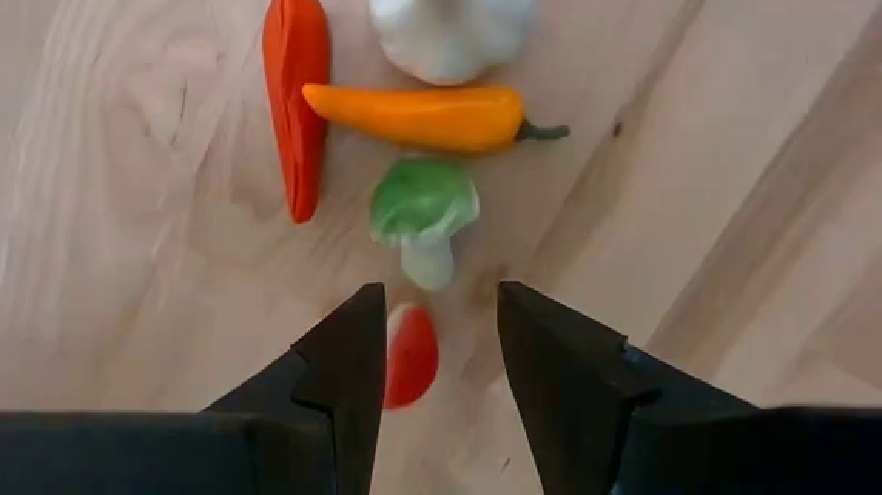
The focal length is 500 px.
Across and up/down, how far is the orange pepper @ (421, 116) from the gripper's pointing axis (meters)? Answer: Shift 0.003 meters left and 0.039 meters up.
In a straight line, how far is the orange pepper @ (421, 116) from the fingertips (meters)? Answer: Roughly 0.045 meters.
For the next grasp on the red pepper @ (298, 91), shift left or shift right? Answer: Left!
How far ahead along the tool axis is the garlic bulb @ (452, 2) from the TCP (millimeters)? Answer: 11 millimeters in the pointing direction.
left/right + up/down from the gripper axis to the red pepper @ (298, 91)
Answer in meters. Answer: It's 0.032 meters left and 0.044 meters up.
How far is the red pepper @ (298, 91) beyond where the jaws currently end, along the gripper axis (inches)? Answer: Estimated 0.9 inches.
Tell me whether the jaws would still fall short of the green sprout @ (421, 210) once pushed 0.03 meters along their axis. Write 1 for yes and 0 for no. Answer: 0
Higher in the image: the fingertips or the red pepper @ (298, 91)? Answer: In the image, the red pepper @ (298, 91) appears higher than the fingertips.
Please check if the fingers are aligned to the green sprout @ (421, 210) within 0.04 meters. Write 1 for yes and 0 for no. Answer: 1
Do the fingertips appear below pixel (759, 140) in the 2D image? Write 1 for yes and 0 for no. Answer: 1.
